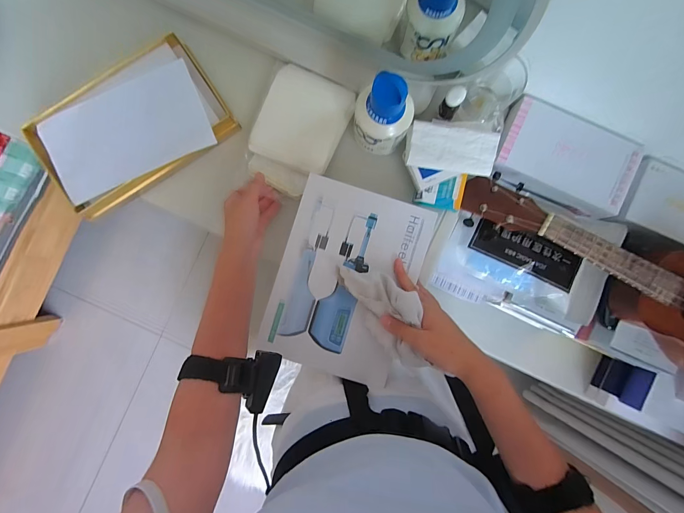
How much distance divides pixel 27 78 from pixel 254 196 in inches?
20.77

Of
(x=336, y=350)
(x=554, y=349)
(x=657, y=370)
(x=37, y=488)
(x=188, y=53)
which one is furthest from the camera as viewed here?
(x=37, y=488)

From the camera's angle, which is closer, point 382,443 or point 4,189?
point 382,443

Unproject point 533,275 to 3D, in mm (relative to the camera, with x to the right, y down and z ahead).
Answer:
(306, 31, 528)

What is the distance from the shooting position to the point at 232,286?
0.391 metres

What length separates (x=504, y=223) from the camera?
1.651 feet

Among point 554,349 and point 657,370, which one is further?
point 554,349

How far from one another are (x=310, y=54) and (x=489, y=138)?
298mm

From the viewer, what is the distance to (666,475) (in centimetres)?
72.6

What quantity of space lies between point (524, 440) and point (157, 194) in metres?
1.626

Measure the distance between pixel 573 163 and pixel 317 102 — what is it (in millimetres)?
412

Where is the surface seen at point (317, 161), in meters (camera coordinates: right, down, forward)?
(-0.037, -0.144, 0.501)

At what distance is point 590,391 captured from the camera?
699 mm

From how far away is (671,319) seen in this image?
1.595 feet

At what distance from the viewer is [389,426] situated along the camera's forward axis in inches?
14.65

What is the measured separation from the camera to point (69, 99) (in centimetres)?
48.8

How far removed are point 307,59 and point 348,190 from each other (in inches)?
9.07

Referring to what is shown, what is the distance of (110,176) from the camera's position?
52.3 centimetres

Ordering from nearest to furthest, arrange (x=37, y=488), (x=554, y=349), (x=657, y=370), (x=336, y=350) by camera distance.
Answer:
(x=336, y=350), (x=657, y=370), (x=554, y=349), (x=37, y=488)

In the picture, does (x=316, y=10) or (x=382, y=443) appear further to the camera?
(x=316, y=10)

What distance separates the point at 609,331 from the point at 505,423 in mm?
368

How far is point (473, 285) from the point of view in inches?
23.28

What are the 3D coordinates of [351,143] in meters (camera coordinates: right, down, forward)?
(0.015, -0.180, 0.525)
